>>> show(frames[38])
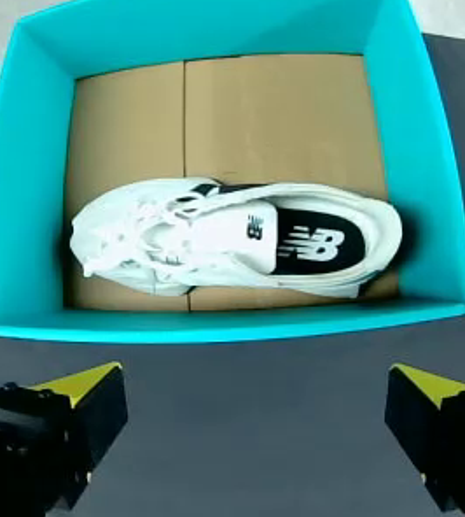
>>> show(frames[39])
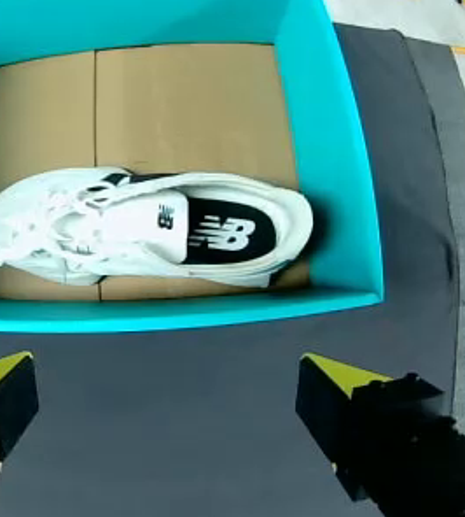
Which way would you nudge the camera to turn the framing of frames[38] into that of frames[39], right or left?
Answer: right
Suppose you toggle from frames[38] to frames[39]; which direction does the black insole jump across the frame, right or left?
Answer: left
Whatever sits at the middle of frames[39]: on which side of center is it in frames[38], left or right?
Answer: right
